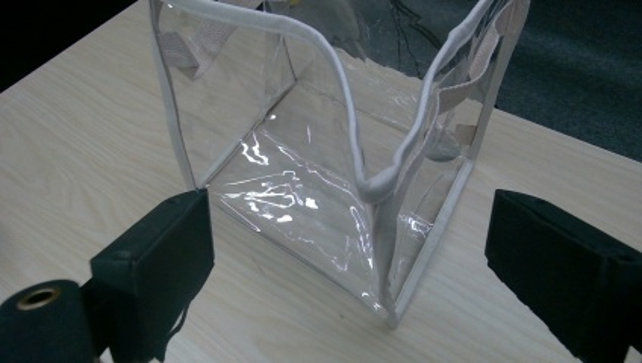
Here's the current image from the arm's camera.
point x=548, y=46 vs point x=288, y=257 nearer camera: point x=288, y=257
more distant: point x=564, y=194 or point x=465, y=315: point x=564, y=194
point x=265, y=191 camera depth: 35.5 centimeters
further back: point x=226, y=321 or point x=488, y=162: point x=488, y=162
measured distance point x=265, y=191 to point x=548, y=46: 149.9 centimeters
